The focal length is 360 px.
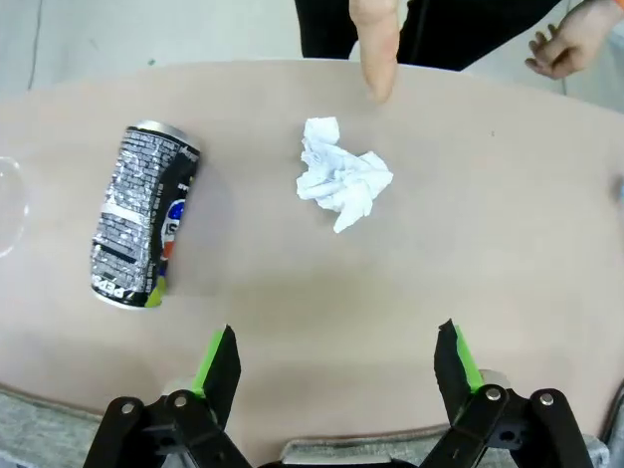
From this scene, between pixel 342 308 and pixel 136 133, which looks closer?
pixel 136 133

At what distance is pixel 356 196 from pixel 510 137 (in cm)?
14.2

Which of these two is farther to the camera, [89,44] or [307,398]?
[89,44]

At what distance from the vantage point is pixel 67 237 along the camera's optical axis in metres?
0.240

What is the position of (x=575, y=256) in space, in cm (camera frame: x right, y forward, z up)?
(22.7, 25.1, -1.8)

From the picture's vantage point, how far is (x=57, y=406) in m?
0.239

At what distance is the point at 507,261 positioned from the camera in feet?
0.818

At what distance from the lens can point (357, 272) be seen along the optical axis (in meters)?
0.247

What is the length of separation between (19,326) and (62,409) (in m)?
0.085

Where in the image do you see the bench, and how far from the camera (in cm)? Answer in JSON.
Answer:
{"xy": [511, 246], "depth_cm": 24.9}

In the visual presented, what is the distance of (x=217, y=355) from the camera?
117 mm

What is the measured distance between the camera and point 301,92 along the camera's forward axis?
9.45 inches

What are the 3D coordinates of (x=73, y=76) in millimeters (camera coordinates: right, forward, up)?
(-928, 1086, 617)

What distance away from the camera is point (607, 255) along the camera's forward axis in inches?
9.94

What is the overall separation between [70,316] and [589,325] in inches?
17.92

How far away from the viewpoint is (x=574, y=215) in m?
0.249

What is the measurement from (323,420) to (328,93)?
9.55 inches

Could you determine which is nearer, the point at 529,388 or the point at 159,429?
the point at 159,429
